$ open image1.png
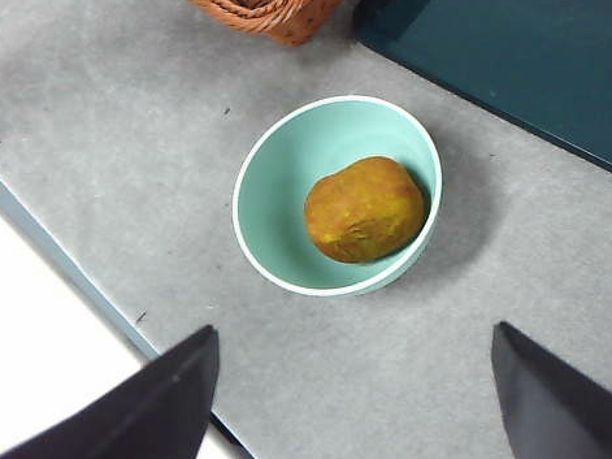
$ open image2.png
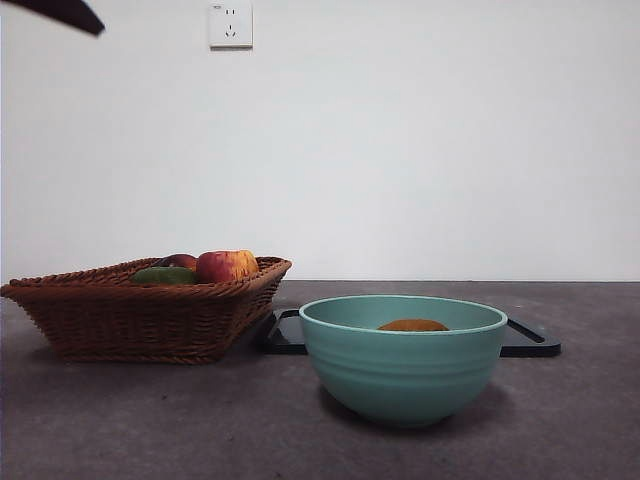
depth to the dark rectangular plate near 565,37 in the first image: 36.0 cm
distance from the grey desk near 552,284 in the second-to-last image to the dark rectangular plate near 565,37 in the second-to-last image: 16.3 cm
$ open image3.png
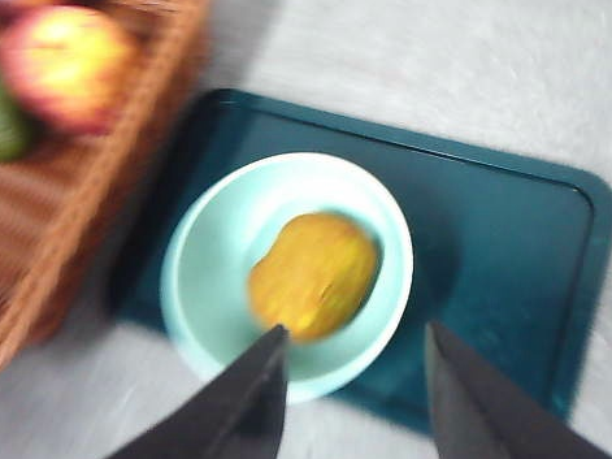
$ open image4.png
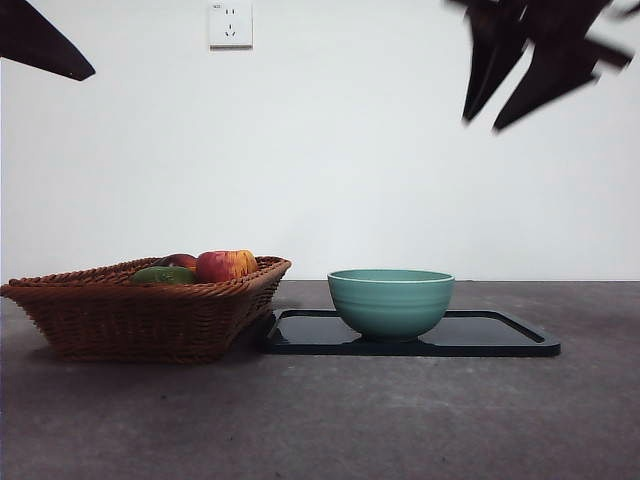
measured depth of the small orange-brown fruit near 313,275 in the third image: 28.5 cm
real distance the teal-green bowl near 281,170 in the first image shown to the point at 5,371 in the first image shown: 23.5 cm
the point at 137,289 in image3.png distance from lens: 35.9 cm
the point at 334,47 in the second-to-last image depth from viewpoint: 38.2 cm
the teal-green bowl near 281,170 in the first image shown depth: 36.9 cm
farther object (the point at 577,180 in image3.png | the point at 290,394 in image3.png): the point at 577,180 in image3.png
